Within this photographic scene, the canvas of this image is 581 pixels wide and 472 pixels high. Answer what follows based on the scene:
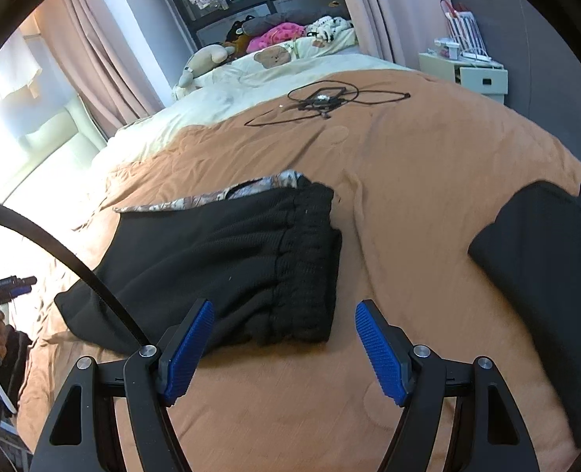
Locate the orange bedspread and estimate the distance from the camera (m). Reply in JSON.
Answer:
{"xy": [405, 163], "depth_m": 0.274}

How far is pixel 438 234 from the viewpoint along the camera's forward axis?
20.0cm

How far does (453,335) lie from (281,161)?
306mm

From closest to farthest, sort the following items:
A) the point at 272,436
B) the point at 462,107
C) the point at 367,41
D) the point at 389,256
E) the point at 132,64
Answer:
1. the point at 272,436
2. the point at 389,256
3. the point at 462,107
4. the point at 132,64
5. the point at 367,41

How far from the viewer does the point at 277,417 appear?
0.494ft

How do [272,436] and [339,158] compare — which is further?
[339,158]

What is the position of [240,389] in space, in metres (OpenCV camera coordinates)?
(-0.041, 0.129, 0.174)

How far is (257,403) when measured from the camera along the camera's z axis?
0.162 metres

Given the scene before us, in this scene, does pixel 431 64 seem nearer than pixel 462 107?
No

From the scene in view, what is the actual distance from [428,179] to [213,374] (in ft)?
0.986

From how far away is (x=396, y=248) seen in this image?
210mm

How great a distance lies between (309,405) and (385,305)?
0.324ft

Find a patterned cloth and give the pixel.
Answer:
(247, 189)

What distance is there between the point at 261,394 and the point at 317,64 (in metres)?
0.999

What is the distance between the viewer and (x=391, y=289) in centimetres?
18.7

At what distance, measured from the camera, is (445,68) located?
0.824 metres

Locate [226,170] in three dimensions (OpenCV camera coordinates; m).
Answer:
(-0.105, -0.108, 0.385)

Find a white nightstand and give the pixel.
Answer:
(472,75)

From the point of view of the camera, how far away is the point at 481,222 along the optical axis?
7.36 inches

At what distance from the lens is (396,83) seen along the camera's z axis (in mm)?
438
